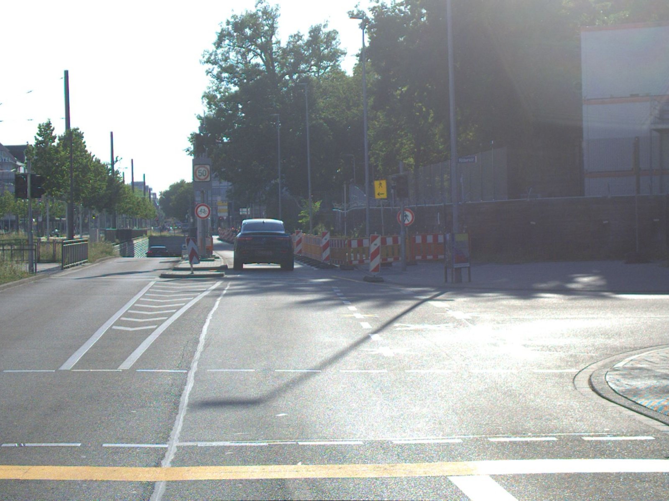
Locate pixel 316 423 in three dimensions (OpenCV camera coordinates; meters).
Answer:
(-0.15, 1.37, 11.44)

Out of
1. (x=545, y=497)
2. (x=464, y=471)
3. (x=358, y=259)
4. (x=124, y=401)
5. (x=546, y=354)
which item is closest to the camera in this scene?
(x=545, y=497)

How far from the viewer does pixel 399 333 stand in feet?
65.6

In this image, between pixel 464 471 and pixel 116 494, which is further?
pixel 464 471

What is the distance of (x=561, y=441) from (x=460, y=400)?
2.66 m

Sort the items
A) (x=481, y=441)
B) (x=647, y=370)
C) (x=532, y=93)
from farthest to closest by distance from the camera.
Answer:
(x=532, y=93)
(x=647, y=370)
(x=481, y=441)

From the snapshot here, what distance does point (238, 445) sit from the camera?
10.3 metres

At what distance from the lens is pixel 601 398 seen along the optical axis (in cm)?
1319

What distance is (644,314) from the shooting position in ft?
78.0

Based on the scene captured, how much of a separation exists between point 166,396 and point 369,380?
95.3 inches

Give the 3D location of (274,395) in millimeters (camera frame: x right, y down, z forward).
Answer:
(-547, 1320, 13095)

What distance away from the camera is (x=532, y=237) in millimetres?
49206

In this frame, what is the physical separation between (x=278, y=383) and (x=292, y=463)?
15.3ft

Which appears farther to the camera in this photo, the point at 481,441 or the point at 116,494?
the point at 481,441

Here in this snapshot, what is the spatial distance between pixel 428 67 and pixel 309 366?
5381cm

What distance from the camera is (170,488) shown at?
858cm

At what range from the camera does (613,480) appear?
8.84 meters

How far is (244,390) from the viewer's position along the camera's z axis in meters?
13.4

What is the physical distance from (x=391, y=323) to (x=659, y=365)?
6440mm

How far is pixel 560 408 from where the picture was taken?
12.5m

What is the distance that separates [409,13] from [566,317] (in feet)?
172

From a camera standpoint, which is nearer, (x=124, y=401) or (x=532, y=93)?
(x=124, y=401)

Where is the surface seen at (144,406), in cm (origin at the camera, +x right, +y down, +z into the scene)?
(-164, 134, 1233)
